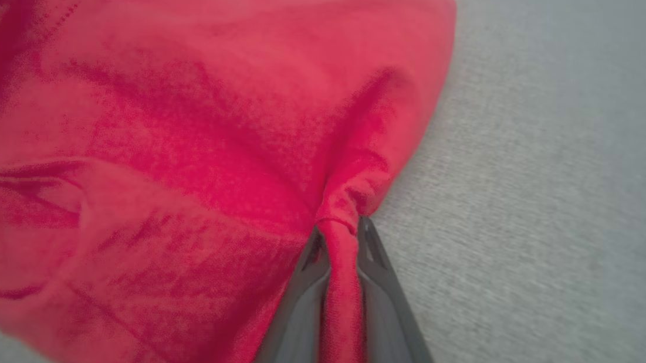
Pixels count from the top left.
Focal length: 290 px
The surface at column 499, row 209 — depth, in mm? 97 mm
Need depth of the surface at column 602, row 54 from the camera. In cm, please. 13.4 cm
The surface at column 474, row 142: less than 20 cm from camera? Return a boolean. true
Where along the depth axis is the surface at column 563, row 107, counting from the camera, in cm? 11.7 cm
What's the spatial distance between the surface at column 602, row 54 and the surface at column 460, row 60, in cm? 7.0 cm
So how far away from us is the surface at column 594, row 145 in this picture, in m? 0.105 m
